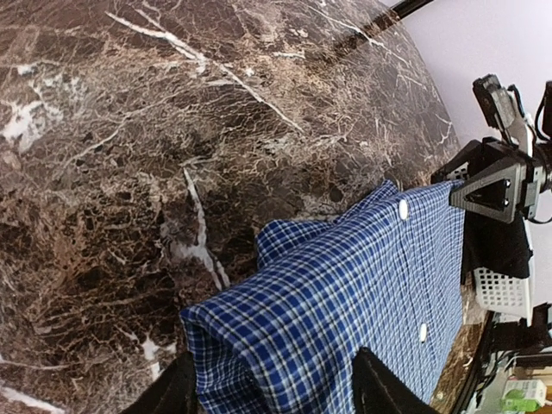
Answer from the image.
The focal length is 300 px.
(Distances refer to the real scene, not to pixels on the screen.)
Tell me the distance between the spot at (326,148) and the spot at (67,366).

23.4cm

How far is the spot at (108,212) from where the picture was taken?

13.0cm

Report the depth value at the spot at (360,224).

14.3cm

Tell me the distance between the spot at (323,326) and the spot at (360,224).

6.1cm

